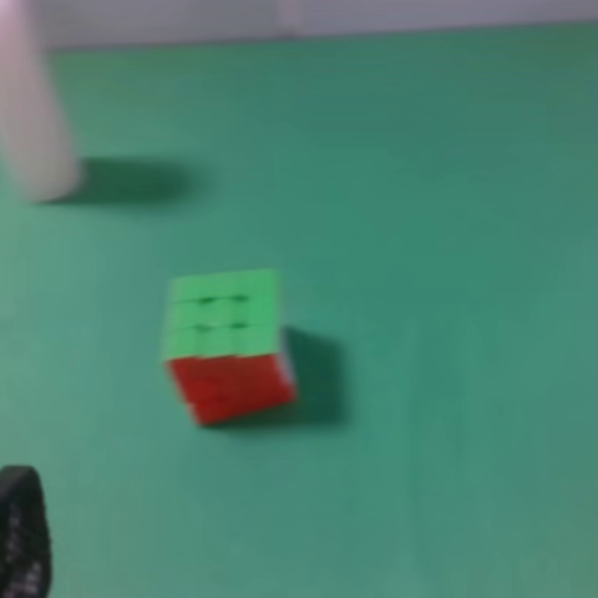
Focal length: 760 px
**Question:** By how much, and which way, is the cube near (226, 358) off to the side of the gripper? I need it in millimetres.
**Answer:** Left 37 mm.

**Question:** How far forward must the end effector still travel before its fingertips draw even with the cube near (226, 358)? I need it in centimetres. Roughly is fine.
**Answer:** About 24 cm.

